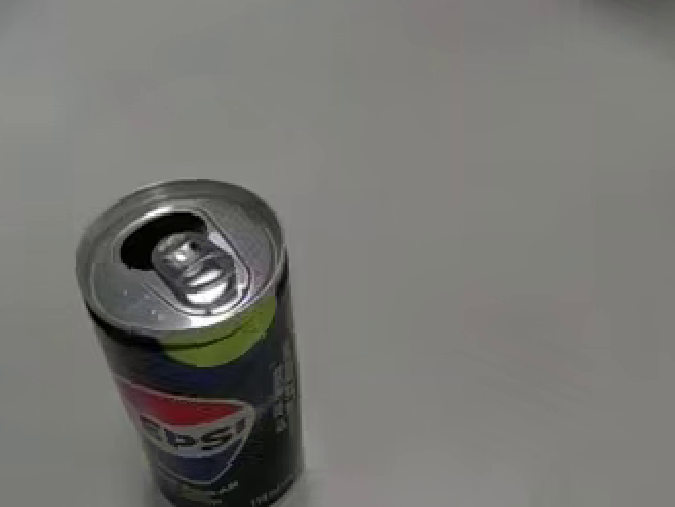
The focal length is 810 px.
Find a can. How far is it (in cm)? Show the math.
Position in the image: (193, 313)
Opposite edges: (110, 368), (291, 332)
Apparent span = sqrt((291 - 110)^2 + (368 - 332)^2) = 185 px
Physical span ≈ 4.6 cm
Depth = focal length * physical span / apparent span = 810 * 4.6 / 185 = 20.1 cm
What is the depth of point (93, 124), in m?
0.39
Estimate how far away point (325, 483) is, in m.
0.27
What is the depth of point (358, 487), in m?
0.27
